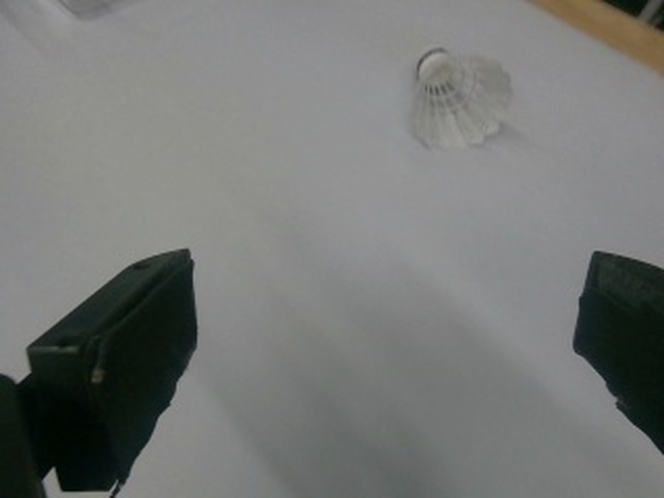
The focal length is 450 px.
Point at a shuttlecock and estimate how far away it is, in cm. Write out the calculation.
Location: (459, 98)
Edge pixels: (414, 94), (506, 108)
Size in pixels = √((506 - 414)² + (108 - 94)²) = 93 px
Real size ≈ 6.7 cm
Depth = focal length · real size / size in pixels = 450 · 6.7 / 93 = 32.4 cm
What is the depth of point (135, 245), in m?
0.248
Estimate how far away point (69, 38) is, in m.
0.334
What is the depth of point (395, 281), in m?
0.250
